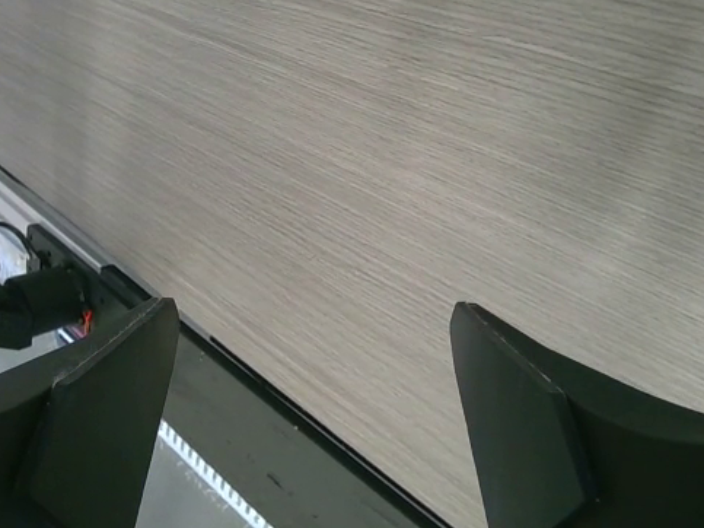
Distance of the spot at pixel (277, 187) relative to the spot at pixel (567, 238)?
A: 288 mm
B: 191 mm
B
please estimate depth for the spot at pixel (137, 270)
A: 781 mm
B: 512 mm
B
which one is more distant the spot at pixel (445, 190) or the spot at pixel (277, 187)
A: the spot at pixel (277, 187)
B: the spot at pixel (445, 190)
A
